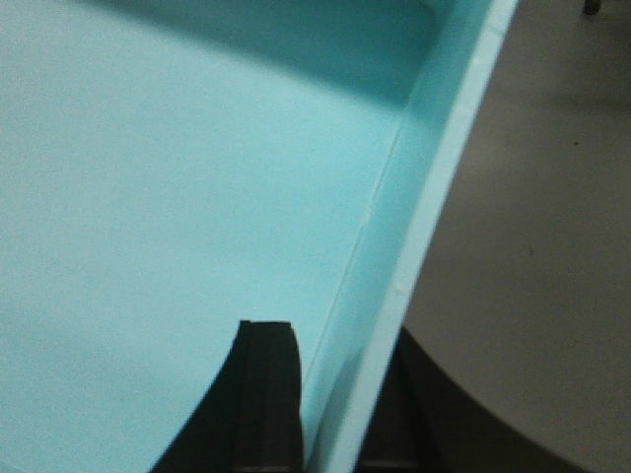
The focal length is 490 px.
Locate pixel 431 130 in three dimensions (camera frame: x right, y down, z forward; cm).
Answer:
(3.1, -2.4, 12.9)

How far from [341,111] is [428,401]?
0.449 ft

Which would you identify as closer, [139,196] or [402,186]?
[402,186]

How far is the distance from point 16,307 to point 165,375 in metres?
0.065

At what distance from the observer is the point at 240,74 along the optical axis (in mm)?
194

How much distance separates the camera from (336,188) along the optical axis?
194 millimetres

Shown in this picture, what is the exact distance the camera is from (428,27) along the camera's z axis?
0.187 metres

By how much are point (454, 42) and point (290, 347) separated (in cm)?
10.2

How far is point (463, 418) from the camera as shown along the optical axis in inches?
2.96

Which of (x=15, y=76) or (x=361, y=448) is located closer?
(x=361, y=448)

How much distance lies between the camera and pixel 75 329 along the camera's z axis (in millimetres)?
193

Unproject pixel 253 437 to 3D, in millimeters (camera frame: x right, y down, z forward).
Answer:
(-9, 33, 74)

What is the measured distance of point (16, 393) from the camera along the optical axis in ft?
0.621

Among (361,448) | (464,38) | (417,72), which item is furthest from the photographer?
(417,72)

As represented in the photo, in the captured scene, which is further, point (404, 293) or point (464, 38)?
point (464, 38)

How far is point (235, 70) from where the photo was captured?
194mm

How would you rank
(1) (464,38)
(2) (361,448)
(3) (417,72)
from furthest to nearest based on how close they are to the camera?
(3) (417,72) → (1) (464,38) → (2) (361,448)

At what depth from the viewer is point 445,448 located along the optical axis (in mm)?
67

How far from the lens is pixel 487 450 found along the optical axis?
0.222 feet

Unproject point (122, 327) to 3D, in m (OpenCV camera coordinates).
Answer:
(-0.076, 0.043, 0.194)

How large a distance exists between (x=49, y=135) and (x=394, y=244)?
0.505ft

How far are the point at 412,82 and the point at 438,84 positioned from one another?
0.164ft

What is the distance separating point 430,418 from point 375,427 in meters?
0.011
